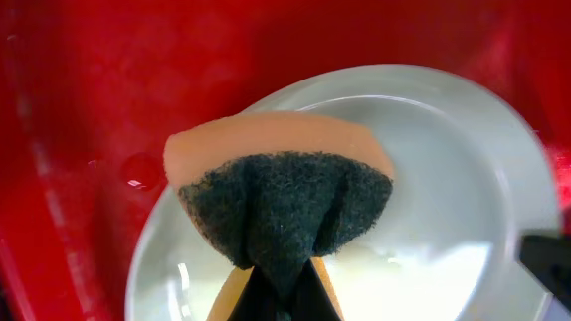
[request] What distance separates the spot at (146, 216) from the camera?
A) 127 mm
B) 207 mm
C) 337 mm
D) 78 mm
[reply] A) 127 mm
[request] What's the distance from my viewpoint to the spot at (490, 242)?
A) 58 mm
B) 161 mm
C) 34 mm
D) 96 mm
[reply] B) 161 mm
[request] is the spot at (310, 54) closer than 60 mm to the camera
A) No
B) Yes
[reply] A) No
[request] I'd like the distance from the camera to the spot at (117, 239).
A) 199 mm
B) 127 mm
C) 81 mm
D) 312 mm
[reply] B) 127 mm
